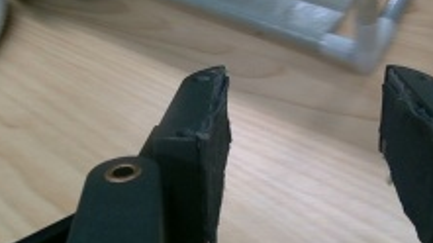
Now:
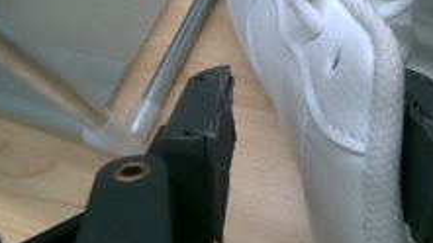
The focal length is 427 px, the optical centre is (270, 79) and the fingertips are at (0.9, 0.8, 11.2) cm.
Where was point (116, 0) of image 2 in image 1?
out of view
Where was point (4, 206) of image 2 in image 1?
[235, 100]
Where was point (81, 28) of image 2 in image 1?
out of view
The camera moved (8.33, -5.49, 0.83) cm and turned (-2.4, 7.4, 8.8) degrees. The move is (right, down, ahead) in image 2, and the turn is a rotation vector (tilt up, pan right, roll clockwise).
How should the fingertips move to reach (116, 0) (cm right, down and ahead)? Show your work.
Same point in image 1: out of view, so can't triangulate
Depth ~ 24.9 cm
Right of the camera = (x - centre x) * depth / focal length = (116 - 270) * 24.9 / 427 = -9.0 cm
Down from the camera = (y - centre y) * depth / focal length = (0 - 79) * 24.9 / 427 = -4.6 cm
Offset = (right, down, depth) - fingertips = (-9.0, -4.6, 24.9) - (0.9, 0.8, 11.2) = (-9.9, -5.4, 13.7) cm
Would closing now pinch that exact spot? no
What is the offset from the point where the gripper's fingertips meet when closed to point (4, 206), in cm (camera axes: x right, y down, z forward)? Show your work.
Same point in image 1: (235, 100)
Lens distortion: small
Without the rotation = (235, 100) rotated by (2.4, -7.4, -8.8) degrees = (181, 92)
Disparity in x = 181 - 4 = 177 px
Pixels from centre = 181 - 270 = -89 px
Depth = (focal length * move right - pixels from centre * move ahead) / disparity = (427 * 8.33 - (-89) * 0.83) / 177 = (3556.91 - (-73.87)) / 177 = 3630.78 / 177 = 20.5 cm
Right of the camera ~ -12.9 cm
Down from the camera ~ 6.2 cm
Offset = (right, down, depth) - fingertips = (-12.9, 6.2, 20.5) - (0.9, 0.8, 11.2) = (-13.8, 5.4, 9.3) cm
Would closing now pinch that exact spot? no
